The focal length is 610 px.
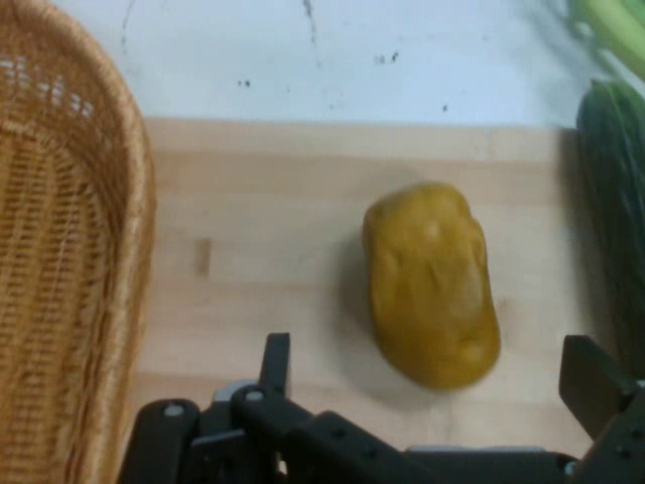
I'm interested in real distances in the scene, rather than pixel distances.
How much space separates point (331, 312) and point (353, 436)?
0.703 feet

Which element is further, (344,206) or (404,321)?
(344,206)

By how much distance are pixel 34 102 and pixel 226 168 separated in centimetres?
10.5

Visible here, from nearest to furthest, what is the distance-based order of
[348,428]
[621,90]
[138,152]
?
1. [348,428]
2. [138,152]
3. [621,90]

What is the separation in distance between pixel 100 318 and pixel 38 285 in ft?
0.125

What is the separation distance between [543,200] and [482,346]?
0.102 m

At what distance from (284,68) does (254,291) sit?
5.50 inches

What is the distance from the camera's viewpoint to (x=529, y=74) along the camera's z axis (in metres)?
0.356

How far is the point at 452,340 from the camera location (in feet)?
0.882

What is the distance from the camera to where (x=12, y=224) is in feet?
1.074

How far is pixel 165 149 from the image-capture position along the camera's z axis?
35.5 centimetres

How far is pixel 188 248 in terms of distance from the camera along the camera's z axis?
1.104ft

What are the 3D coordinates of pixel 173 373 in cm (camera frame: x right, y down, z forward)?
(-7.7, 6.9, 31.8)

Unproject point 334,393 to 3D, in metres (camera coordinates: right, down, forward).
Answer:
(0.006, 0.077, 0.309)

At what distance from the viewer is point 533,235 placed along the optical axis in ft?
1.067

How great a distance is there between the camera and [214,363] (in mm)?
318

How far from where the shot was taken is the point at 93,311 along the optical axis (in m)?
0.315

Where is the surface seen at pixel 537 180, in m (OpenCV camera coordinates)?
(0.117, -0.033, 0.333)

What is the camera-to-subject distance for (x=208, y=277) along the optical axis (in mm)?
331

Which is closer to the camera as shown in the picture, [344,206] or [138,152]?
[138,152]

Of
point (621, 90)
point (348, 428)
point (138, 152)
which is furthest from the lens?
point (621, 90)

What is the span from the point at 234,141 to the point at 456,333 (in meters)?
0.171
